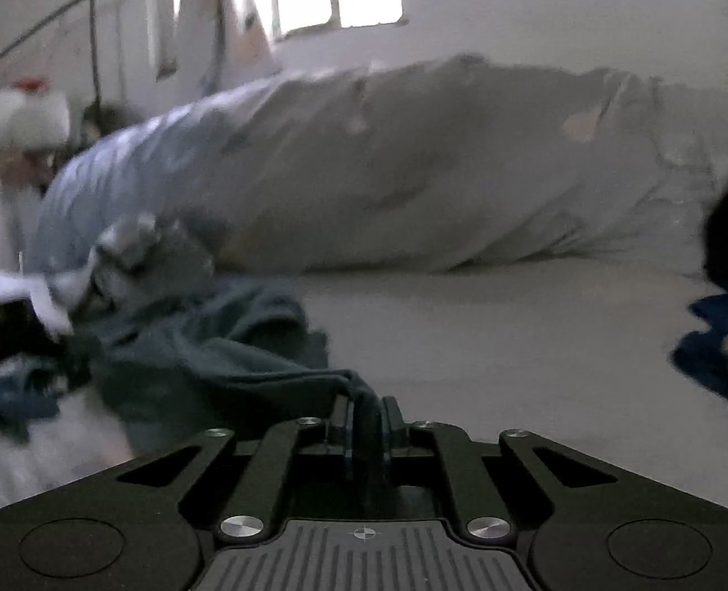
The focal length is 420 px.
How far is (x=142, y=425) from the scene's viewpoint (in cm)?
30.4

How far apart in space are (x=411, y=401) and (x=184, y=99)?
4.057ft

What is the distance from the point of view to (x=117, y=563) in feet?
0.138

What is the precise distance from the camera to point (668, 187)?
508 mm

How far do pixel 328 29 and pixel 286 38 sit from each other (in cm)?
13.4

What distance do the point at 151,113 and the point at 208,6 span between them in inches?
18.33

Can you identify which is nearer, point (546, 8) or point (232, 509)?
point (232, 509)

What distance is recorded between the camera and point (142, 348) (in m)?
0.359

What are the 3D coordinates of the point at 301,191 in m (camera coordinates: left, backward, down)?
(0.087, -0.571, -0.145)

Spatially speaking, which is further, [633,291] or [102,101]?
[102,101]

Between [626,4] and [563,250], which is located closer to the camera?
[563,250]

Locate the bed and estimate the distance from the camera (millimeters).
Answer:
(511, 332), 411 millimeters

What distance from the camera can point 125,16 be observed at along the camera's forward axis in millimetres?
1135

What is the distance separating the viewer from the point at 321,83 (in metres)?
0.610

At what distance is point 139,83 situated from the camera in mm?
1247

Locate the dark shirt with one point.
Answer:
(214, 360)

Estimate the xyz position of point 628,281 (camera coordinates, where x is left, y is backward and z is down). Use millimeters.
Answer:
(-360, -493, -22)

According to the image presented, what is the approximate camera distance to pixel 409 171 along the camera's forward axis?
560mm

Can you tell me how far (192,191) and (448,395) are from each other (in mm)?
503
